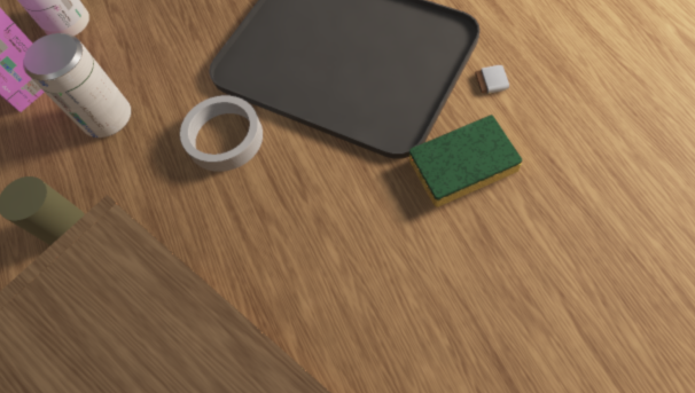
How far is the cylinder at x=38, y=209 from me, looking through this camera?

About 588 mm.

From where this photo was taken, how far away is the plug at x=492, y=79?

About 679 mm.

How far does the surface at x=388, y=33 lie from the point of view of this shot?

About 741 mm.

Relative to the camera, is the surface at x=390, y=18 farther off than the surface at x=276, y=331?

Yes.

